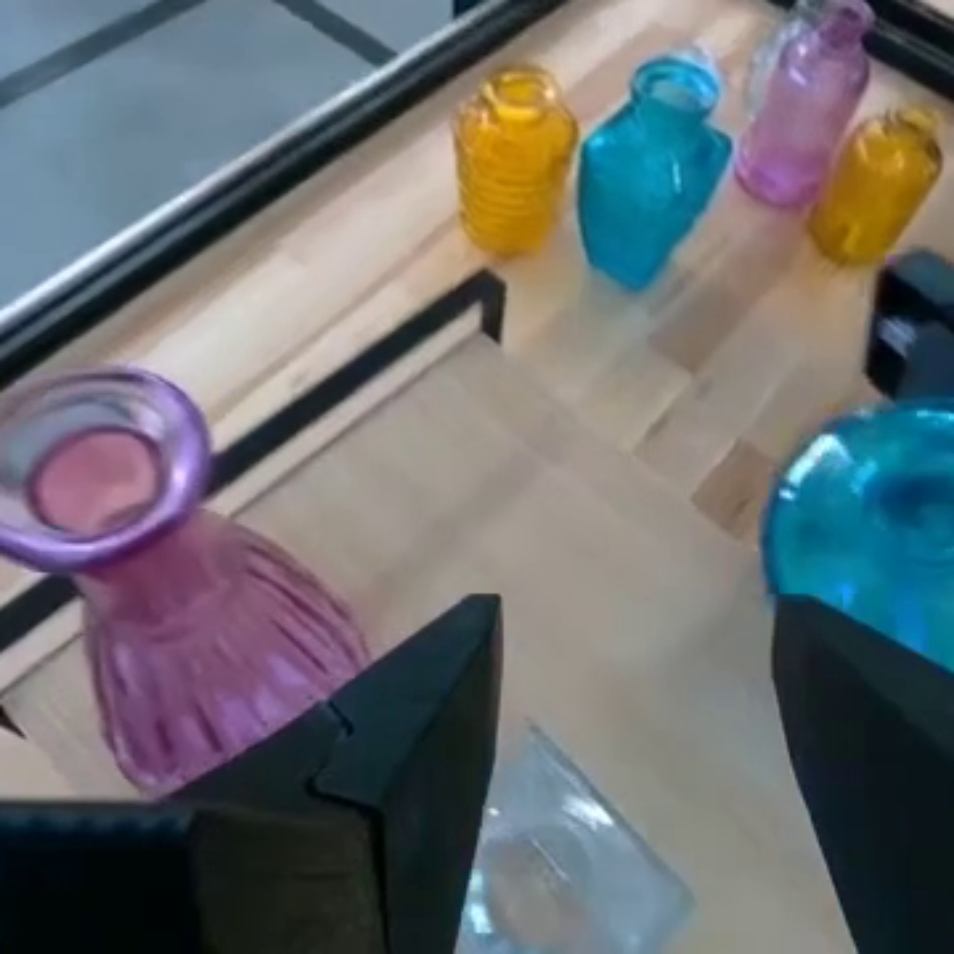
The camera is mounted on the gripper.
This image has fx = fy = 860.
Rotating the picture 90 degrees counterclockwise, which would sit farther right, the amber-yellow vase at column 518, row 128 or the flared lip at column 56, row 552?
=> the flared lip
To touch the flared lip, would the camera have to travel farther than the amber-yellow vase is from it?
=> no
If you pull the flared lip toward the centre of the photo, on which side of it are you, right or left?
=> right
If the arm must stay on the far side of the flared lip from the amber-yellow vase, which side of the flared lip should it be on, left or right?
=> left
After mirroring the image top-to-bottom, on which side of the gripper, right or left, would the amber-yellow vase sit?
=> left
